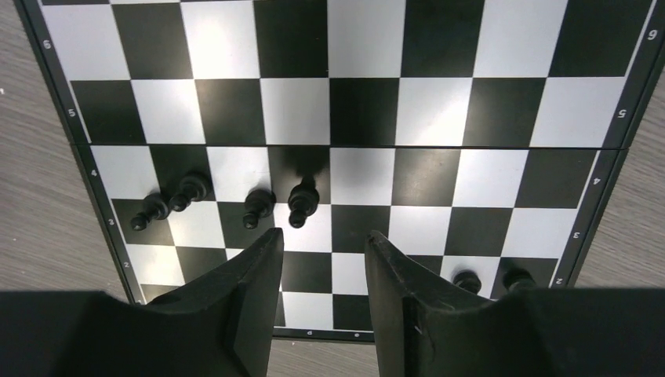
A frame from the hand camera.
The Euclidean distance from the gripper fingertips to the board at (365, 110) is 6.0 centimeters.
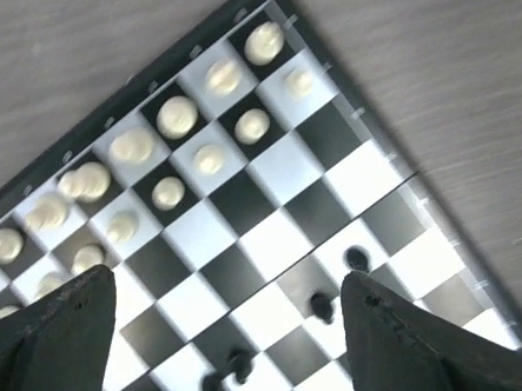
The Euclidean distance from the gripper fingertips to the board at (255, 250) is 15.5 centimeters.
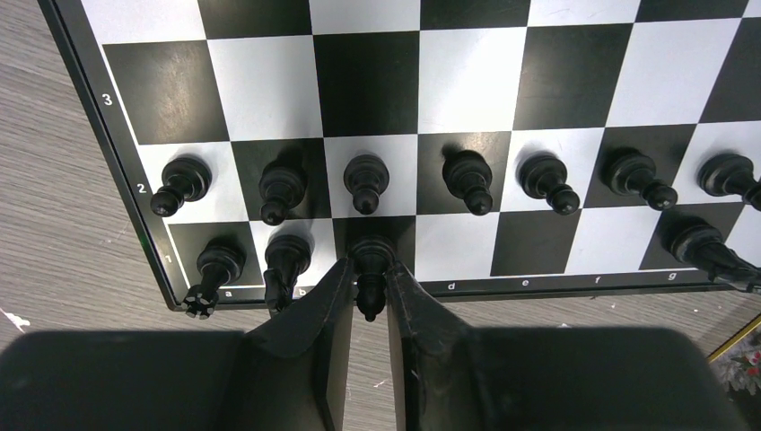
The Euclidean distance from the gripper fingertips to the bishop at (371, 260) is 0.5 centimeters.
